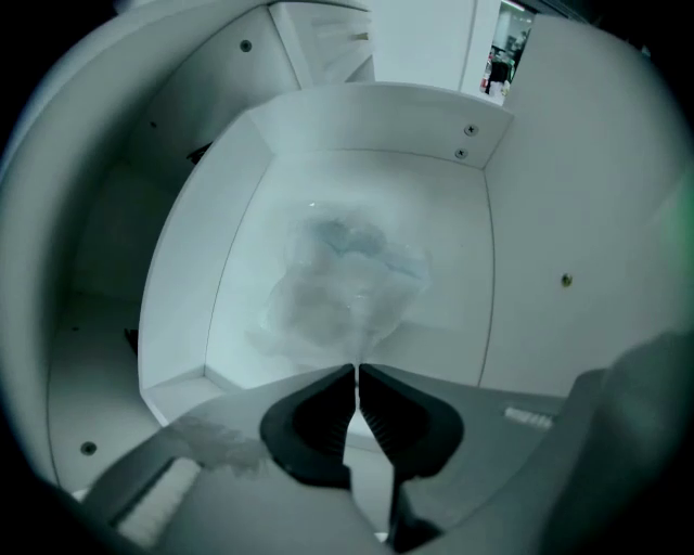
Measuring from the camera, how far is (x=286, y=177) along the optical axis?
162 millimetres

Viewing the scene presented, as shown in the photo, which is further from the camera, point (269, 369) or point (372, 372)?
point (269, 369)

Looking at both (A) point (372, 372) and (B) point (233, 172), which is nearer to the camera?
(A) point (372, 372)

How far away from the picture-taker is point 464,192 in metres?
0.14

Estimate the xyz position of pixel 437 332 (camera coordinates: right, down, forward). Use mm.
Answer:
(70, 41, 121)

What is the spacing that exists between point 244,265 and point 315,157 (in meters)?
0.14

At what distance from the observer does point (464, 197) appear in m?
0.14

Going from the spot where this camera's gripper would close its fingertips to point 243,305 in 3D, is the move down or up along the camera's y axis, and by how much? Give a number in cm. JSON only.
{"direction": "up", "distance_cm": 3.0}

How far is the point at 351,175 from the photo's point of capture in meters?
0.15

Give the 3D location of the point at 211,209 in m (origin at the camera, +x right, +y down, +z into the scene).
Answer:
(-0.135, -0.070, 0.124)

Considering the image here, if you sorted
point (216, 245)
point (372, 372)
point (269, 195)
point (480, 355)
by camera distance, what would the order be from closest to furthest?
point (372, 372) → point (480, 355) → point (216, 245) → point (269, 195)

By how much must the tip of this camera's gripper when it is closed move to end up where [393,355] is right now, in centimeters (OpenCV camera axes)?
(2.8, 1.0, 2.2)

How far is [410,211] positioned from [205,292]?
0.704 feet

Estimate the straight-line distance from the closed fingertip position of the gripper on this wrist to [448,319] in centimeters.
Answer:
7.6

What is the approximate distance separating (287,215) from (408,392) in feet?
0.56

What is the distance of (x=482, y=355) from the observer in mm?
113

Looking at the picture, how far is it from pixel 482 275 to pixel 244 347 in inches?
9.11

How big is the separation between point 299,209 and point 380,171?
9.1cm

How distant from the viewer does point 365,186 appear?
148 mm

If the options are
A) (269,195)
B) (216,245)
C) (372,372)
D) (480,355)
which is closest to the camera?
(372,372)

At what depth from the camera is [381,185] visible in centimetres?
14.6

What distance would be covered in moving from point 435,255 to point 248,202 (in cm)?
20.5

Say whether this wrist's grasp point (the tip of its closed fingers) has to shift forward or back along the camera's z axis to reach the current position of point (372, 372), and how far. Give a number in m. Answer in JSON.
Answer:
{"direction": "back", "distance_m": 0.020}

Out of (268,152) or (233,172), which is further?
(268,152)

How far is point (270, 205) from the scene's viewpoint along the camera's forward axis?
6.20 inches

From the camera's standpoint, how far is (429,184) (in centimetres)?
14.1

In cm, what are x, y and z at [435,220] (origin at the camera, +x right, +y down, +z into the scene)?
(7.7, -5.6, 13.5)
